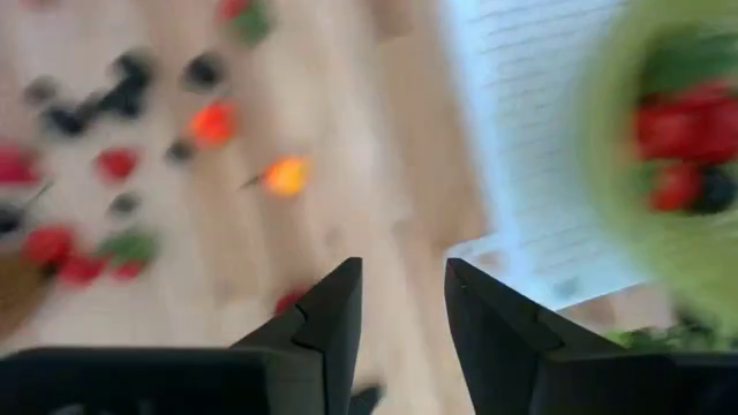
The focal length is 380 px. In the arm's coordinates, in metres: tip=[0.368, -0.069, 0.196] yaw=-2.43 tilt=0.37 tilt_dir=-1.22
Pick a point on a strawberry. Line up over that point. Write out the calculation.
Strawberry: at (677, 190)
Going straight down, the gripper lands at: (349, 227)
Gap right in the picture ≈ 0.138 m
Gap up in the picture ≈ 0.027 m
Picture right, in the arm's axes = (cos(yaw), sin(yaw)) = (cos(-2.43), sin(-2.43)) = (-0.757, -0.653)
Picture up, in the arm's axes = (-sin(yaw), cos(yaw)) = (0.653, -0.757)
Move = gap right × picture right + gap up × picture up = 0.138 × (-0.757, -0.653) + 0.027 × (0.653, -0.757) = (-0.087, -0.111) m
Target = tip + move = (0.368, -0.069) + (-0.087, -0.111) = (0.281, -0.180) m
Length of the move = √((-0.087)² + (-0.111)²) = 0.141 m
Already lined up (within 0.02 m)? 0.141 ≥ 0.02, so no
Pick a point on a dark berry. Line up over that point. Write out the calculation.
Dark berry: at (203, 70)
Going straight down, the gripper lands at: (349, 227)
Gap right in the picture ≈ -0.114 m
Gap up in the picture ≈ 0.122 m
Picture right, in the arm's axes = (cos(yaw), sin(yaw)) = (cos(-2.43), sin(-2.43)) = (-0.757, -0.653)
Picture up, in the arm's axes = (-sin(yaw), cos(yaw)) = (0.653, -0.757)
Move = gap right × picture right + gap up × picture up = -0.114 × (-0.757, -0.653) + 0.122 × (0.653, -0.757) = (0.166, -0.018) m
Target = tip + move = (0.368, -0.069) + (0.166, -0.018) = (0.534, -0.087) m
Length of the move = √(0.166² + (-0.018)²) = 0.167 m
Already lined up (within 0.02 m)? 0.167 ≥ 0.02, so no
